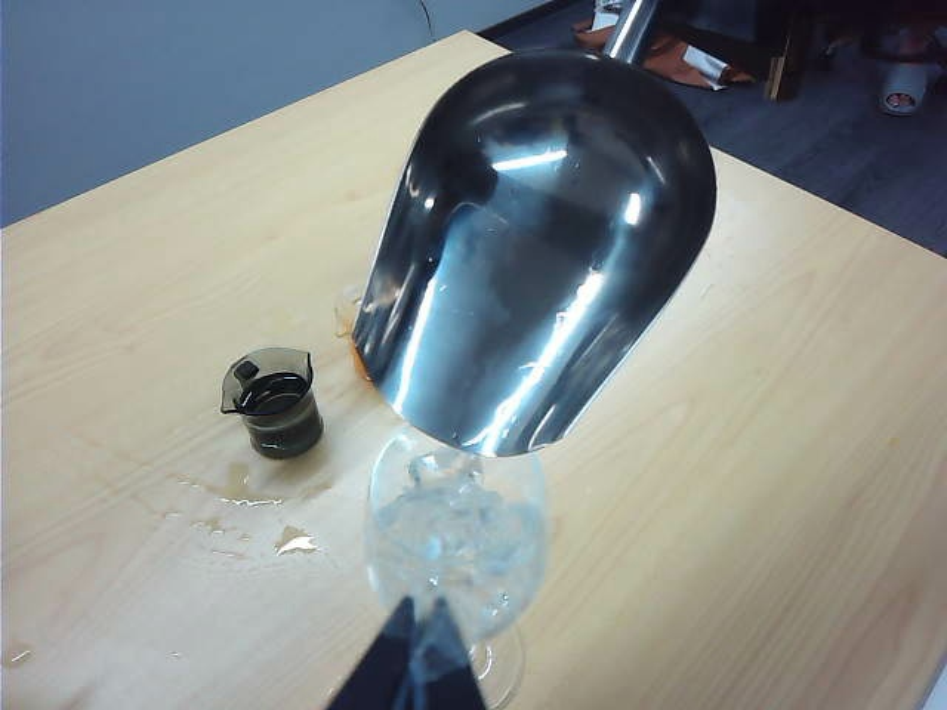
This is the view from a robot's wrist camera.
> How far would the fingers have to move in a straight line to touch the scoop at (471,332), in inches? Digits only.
6.5
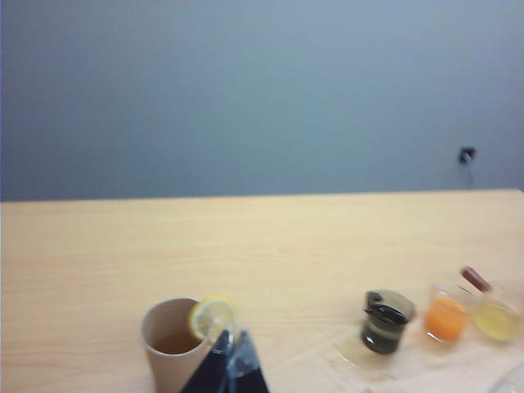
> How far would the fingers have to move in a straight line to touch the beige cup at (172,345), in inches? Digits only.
14.8
